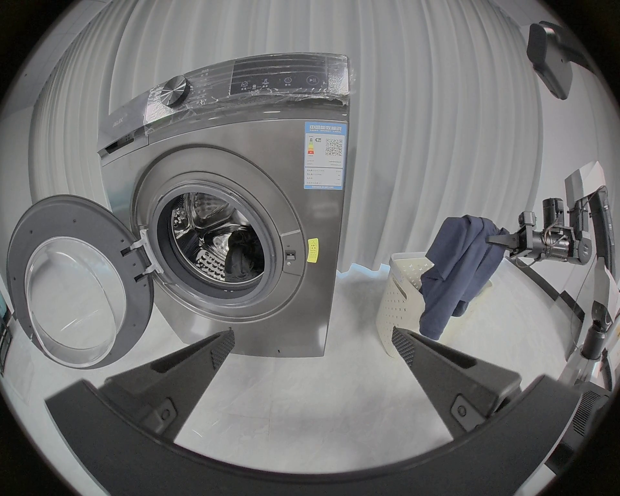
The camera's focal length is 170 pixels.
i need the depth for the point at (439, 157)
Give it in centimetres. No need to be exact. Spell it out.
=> Seventy-two centimetres.
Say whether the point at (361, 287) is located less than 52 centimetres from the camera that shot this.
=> No.
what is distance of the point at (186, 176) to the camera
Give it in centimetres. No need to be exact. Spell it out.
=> Twenty-six centimetres.
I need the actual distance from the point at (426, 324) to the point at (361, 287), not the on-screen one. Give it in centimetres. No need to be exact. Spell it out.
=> Fifty-nine centimetres.
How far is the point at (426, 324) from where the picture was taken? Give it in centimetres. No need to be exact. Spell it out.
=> Thirty-five centimetres.
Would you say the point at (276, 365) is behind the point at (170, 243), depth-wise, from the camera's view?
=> Yes.
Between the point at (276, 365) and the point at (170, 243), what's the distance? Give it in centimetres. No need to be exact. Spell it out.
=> Fifty-five centimetres.
